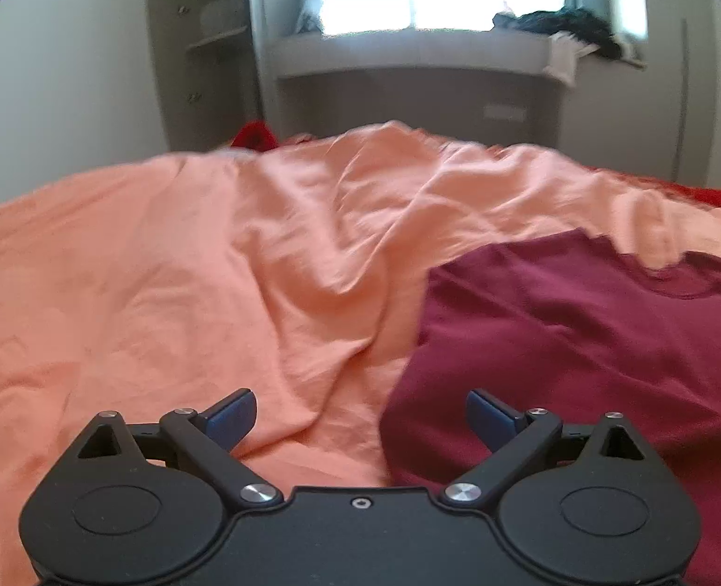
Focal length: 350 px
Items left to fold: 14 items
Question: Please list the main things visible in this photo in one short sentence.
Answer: A peach-orange sheet, a maroon garment, a dark gripper, a bright window, a ledge with cloth items on it, and shelving are visible.

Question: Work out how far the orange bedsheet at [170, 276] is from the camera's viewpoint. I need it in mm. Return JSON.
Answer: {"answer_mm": 275}

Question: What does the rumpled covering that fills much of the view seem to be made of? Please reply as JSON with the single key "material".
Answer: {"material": "fabric"}

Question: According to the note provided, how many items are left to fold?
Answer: There are 14 items left to fold.

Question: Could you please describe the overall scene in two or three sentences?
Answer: The photo shows an indoor room in which a wrinkled peach-orange sheet covers a broad surface, with a maroon garment lying on the right side. A dark two-jawed gripper with blue pads extends in from the bottom edge. In the background there are a bright window above a ledge with cloth items on it, and open shelving on the left.

